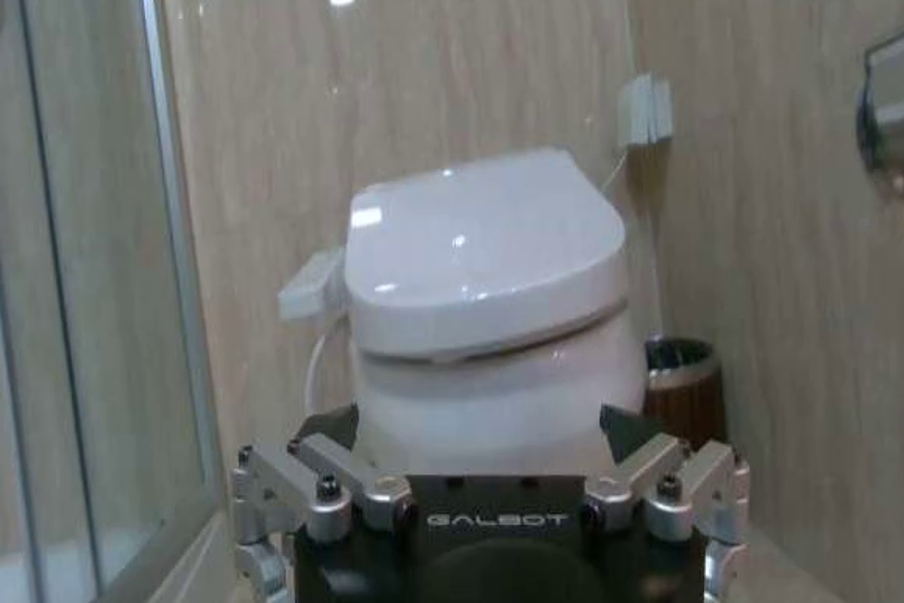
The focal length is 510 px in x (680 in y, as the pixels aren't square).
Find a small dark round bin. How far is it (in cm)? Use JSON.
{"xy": [683, 383], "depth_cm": 92.5}
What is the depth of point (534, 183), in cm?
77.0
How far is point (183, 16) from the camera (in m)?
1.144
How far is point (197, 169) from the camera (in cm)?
114.2
